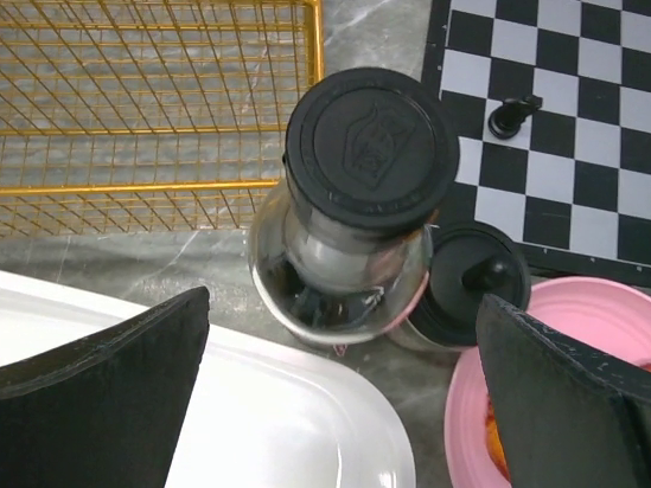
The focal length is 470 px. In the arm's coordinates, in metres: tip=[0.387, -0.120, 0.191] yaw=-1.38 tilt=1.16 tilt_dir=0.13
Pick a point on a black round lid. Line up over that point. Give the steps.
Black round lid: pixel (370, 158)
Where the gripper would land: (341, 302)
Gap right in the image ≈ -0.003 m
Gap up in the image ≈ 0.013 m
Image right, in the arm's axes = (cos(yaw), sin(yaw)) = (cos(-1.38), sin(-1.38)) = (0.190, -0.982)
Image up, in the arm's axes = (-sin(yaw), cos(yaw)) = (0.982, 0.190)
Move = gap right * image right + gap up * image up = -0.003 * (0.190, -0.982) + 0.013 * (0.982, 0.190) = (0.012, 0.005) m
Target = tip + move = (0.387, -0.120) + (0.012, 0.005) = (0.399, -0.115) m
Length of the move = sqrt(0.012^2 + 0.005^2) = 0.013 m
Lined up before the move (within 0.02 m)? 0.013 < 0.02, so yes
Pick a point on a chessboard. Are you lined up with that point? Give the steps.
Chessboard: pixel (616, 184)
Where the gripper would land: (341, 302)
Gap right in the image ≈ 0.217 m
Gap up in the image ≈ 0.116 m
Image right, in the arm's axes = (cos(yaw), sin(yaw)) = (cos(-1.38), sin(-1.38)) = (0.190, -0.982)
Image up, in the arm's axes = (-sin(yaw), cos(yaw)) = (0.982, 0.190)
Move = gap right * image right + gap up * image up = 0.217 * (0.190, -0.982) + 0.116 * (0.982, 0.190) = (0.155, -0.191) m
Target = tip + move = (0.387, -0.120) + (0.155, -0.191) = (0.542, -0.311) m
Length of the move = sqrt(0.155^2 + (-0.191)^2) = 0.246 m
Lined up (within 0.02 m)? 0.246 >= 0.02, so no
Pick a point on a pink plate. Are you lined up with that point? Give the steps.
Pink plate: pixel (605, 314)
Where the gripper would land: (341, 302)
Gap right in the image ≈ 0.205 m
Gap up in the image ≈ 0.022 m, ignoring height (the point only appears below the landing spot because of the viewpoint)
Image right, in the arm's axes = (cos(yaw), sin(yaw)) = (cos(-1.38), sin(-1.38)) = (0.190, -0.982)
Image up, in the arm's axes = (-sin(yaw), cos(yaw)) = (0.982, 0.190)
Move = gap right * image right + gap up * image up = 0.205 * (0.190, -0.982) + 0.022 * (0.982, 0.190) = (0.061, -0.197) m
Target = tip + move = (0.387, -0.120) + (0.061, -0.197) = (0.448, -0.317) m
Length of the move = sqrt(0.061^2 + (-0.197)^2) = 0.206 m
Lined up (within 0.02 m)? 0.206 >= 0.02, so no
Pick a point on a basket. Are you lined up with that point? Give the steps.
Basket: pixel (133, 84)
Where the gripper would land: (341, 302)
Gap right in the image ≈ -0.142 m
Gap up in the image ≈ 0.183 m
Image right, in the arm's axes = (cos(yaw), sin(yaw)) = (cos(-1.38), sin(-1.38)) = (0.190, -0.982)
Image up, in the arm's axes = (-sin(yaw), cos(yaw)) = (0.982, 0.190)
Move = gap right * image right + gap up * image up = -0.142 * (0.190, -0.982) + 0.183 * (0.982, 0.190) = (0.153, 0.174) m
Target = tip + move = (0.387, -0.120) + (0.153, 0.174) = (0.540, 0.054) m
Length of the move = sqrt(0.153^2 + 0.174^2) = 0.232 m
Lined up (within 0.02 m)? 0.232 >= 0.02, so no
